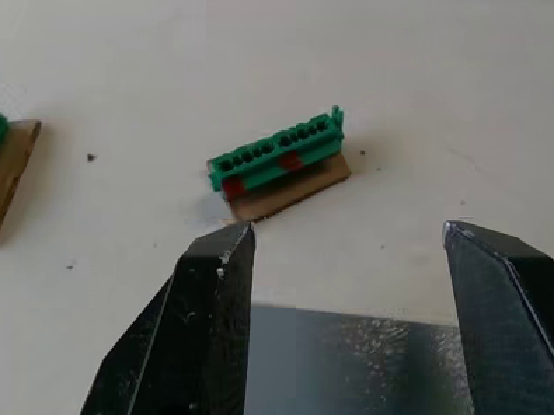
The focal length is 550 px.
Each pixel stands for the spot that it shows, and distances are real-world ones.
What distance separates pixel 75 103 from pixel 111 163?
0.03 meters

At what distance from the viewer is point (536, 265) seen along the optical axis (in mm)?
72

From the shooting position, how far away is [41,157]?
0.20m

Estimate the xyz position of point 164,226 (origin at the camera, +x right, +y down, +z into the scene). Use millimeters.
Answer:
(-37, 6, 185)

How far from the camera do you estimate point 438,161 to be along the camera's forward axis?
19.7 cm

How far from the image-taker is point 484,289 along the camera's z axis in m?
0.08

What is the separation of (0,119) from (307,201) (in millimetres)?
111

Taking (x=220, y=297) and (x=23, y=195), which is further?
(x=23, y=195)

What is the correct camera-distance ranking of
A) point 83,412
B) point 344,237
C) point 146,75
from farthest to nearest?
1. point 146,75
2. point 344,237
3. point 83,412

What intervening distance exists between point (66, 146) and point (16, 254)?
0.04 metres

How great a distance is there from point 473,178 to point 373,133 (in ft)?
0.13

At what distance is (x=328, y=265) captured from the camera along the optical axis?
0.576ft

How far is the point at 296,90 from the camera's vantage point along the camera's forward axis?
0.706 ft

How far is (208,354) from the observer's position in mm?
64

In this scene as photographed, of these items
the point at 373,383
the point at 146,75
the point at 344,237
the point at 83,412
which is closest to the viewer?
the point at 83,412

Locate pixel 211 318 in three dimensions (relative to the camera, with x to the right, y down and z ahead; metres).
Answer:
(-0.008, 0.013, 0.067)

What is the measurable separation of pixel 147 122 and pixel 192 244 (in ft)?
0.44

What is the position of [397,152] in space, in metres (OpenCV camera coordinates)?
(0.044, -0.020, 0.200)

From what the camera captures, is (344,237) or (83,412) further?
(344,237)

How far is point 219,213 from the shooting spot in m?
0.19

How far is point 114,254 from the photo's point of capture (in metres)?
0.18

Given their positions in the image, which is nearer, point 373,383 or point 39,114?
point 373,383

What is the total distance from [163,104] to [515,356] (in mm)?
171
